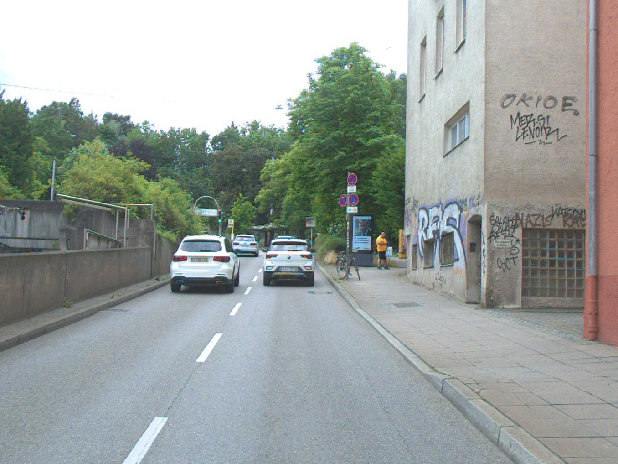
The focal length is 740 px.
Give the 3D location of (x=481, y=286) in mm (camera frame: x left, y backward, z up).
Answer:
(-4036, -17311, -1213)

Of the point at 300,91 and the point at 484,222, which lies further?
the point at 300,91

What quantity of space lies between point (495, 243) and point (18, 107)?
54.9m

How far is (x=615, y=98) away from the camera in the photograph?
9.90 metres

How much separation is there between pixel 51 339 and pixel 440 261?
11.8m

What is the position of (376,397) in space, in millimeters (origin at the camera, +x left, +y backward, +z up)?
(-680, -7383, -1581)

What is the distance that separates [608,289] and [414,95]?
1591 cm

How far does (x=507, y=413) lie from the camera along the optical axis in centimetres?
607

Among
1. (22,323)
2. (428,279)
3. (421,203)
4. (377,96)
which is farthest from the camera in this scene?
(377,96)

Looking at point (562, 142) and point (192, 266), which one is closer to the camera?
point (562, 142)

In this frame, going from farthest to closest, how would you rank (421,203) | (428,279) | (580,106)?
(421,203) → (428,279) → (580,106)

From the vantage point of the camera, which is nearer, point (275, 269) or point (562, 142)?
point (562, 142)

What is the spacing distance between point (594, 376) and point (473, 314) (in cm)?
685

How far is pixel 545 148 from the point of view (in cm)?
1635

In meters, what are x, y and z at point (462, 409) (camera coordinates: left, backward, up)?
(-1.46, -6.98, -1.60)

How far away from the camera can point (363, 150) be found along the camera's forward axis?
37806mm

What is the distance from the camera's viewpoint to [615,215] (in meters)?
10.1

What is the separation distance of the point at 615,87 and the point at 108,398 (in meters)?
7.67

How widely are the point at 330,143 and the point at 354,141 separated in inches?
190

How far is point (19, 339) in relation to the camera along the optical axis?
10580 millimetres

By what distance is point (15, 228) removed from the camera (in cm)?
2483

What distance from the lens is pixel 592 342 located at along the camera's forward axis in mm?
10088

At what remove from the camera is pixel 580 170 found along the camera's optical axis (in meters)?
15.7
